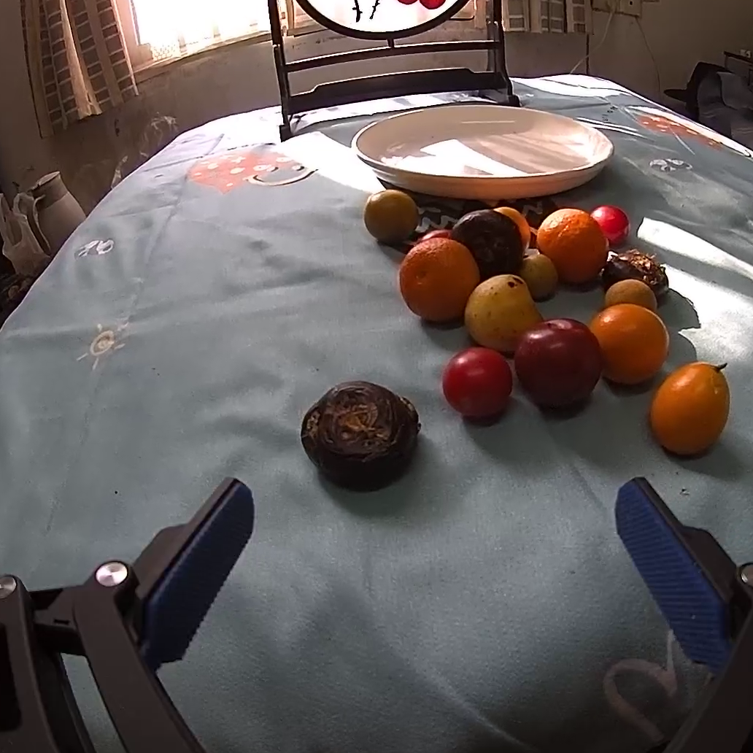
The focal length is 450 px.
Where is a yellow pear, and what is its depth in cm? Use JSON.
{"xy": [500, 322], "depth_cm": 20.8}
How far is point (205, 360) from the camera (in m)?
0.23
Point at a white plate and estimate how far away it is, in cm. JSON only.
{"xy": [482, 151], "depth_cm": 43.7}
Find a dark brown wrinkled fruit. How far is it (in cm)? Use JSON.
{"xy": [360, 434], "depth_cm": 16.8}
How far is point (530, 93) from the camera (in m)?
0.70
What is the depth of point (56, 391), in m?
0.22
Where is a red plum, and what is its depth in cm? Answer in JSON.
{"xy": [477, 383], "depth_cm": 18.4}
